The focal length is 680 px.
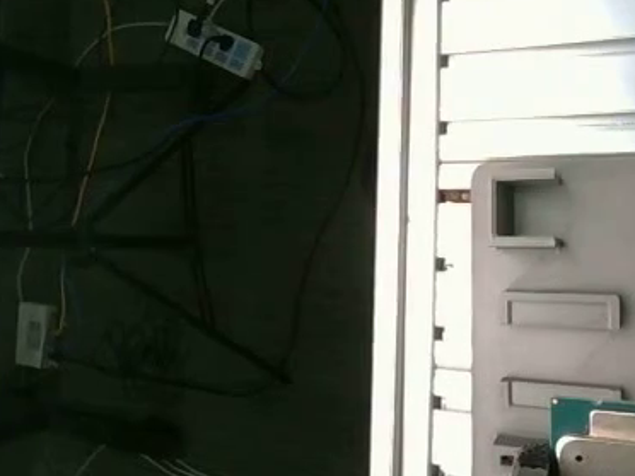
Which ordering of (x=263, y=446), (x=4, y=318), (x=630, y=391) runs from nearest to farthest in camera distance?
(x=630, y=391) → (x=263, y=446) → (x=4, y=318)

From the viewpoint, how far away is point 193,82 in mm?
1192

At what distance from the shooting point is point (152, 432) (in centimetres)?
120.3

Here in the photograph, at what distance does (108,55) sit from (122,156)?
20.0 cm

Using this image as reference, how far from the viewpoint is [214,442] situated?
115.3 centimetres

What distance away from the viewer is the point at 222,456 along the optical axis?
114.5 centimetres

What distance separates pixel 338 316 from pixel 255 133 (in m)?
0.34

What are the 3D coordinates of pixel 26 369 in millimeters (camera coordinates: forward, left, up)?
(1323, 579, -261)

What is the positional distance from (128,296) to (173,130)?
1.030 ft

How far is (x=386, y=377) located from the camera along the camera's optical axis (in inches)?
14.92

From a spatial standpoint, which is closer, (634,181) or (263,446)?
(634,181)

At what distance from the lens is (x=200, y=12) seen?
1.19m

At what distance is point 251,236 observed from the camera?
1.14 metres

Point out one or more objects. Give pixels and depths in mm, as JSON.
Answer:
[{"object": "grey holder tray", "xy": [630, 260], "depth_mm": 337}]

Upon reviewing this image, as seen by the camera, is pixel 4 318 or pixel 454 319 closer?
pixel 454 319

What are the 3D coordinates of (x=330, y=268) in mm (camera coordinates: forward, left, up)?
(1081, -19, -48)

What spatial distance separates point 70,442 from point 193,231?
484 mm

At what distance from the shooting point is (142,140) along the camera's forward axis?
123.4 cm
